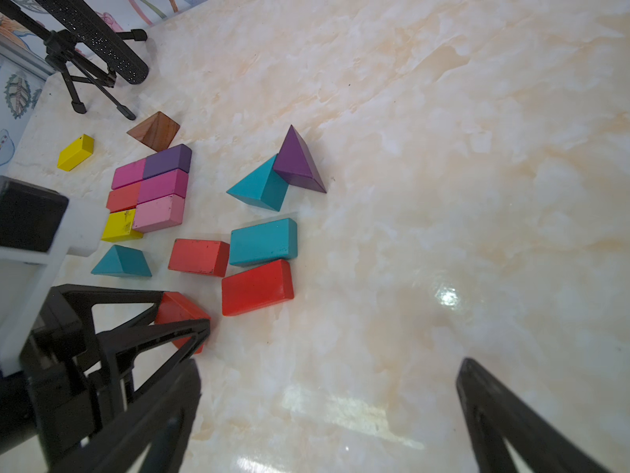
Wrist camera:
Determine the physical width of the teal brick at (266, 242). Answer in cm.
3.2

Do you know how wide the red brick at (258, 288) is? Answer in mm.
31

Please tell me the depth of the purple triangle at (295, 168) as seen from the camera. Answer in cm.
21.5

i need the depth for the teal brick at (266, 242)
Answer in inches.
8.8

